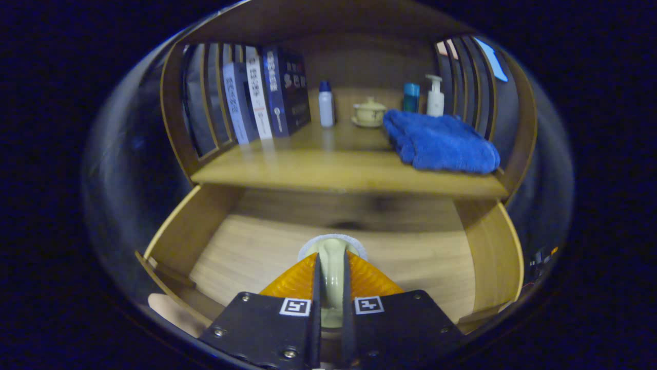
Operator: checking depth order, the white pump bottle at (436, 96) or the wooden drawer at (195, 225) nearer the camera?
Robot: The wooden drawer.
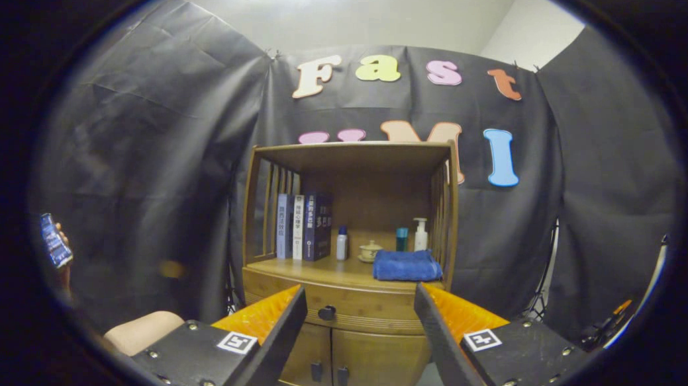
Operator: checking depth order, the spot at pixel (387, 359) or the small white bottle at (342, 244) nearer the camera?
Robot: The spot at pixel (387, 359).
